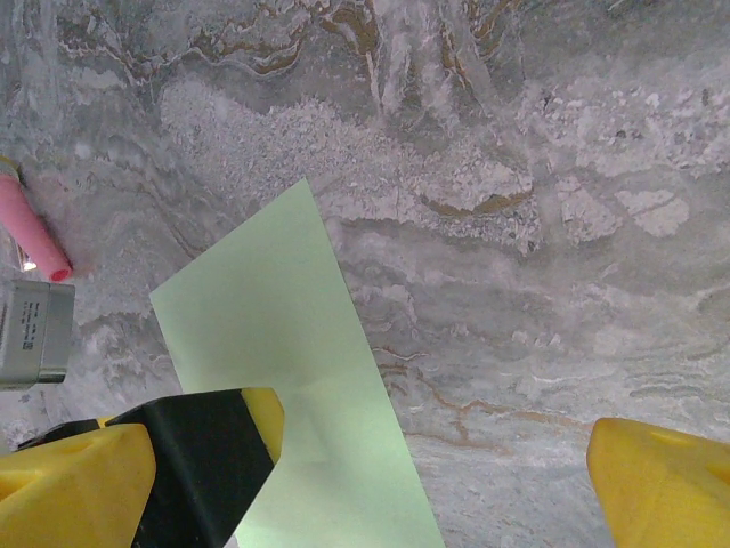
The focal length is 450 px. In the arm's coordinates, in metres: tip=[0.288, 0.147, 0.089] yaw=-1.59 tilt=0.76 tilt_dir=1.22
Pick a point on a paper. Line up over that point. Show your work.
Paper: pixel (257, 313)
Going straight down, the gripper lands at: (520, 342)
Offset right in the image ≈ -0.145 m
Offset up in the image ≈ -0.017 m (measured in the arm's xy plane; from this camera angle, the point appears above the landing spot)
Image right, in the arm's axes = (cos(yaw), sin(yaw)) = (cos(-1.59), sin(-1.59)) = (-0.019, -1.000)
Image up, in the arm's axes = (-sin(yaw), cos(yaw)) = (1.000, -0.019)
Move = offset right × image right + offset up × image up = -0.145 × (-0.019, -1.000) + (-0.017) × (1.000, -0.019) = (-0.014, 0.145) m
Goal = tip + move = (0.288, 0.147) + (-0.014, 0.145) = (0.274, 0.292) m
Distance to move = √((-0.014)² + 0.145²) = 0.146 m
Lined up to begin with (within 0.02 m)? 0.146 ≥ 0.02, so no
